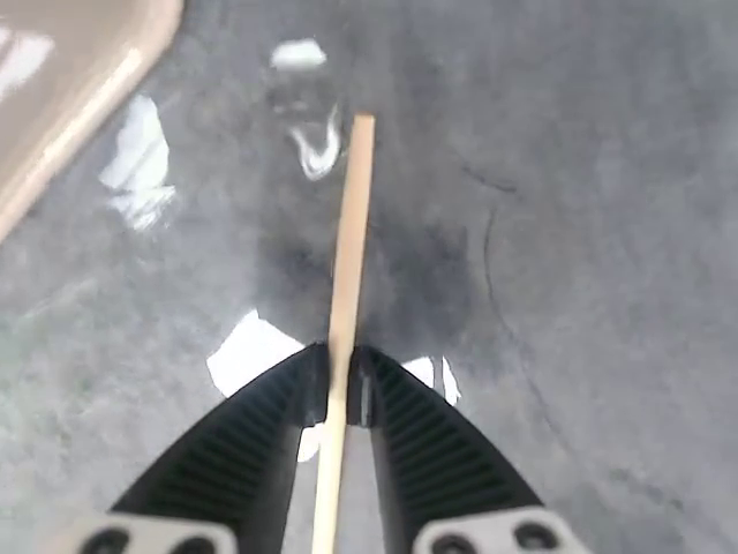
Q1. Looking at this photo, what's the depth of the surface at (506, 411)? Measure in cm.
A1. 13.2 cm

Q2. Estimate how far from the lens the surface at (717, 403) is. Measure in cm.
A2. 12.8 cm

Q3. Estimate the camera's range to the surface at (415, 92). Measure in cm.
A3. 10.7 cm

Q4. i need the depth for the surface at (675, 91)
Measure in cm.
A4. 10.4 cm

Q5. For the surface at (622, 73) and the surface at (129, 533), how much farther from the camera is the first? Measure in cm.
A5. 3.2 cm

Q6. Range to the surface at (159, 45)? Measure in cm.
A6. 10.3 cm

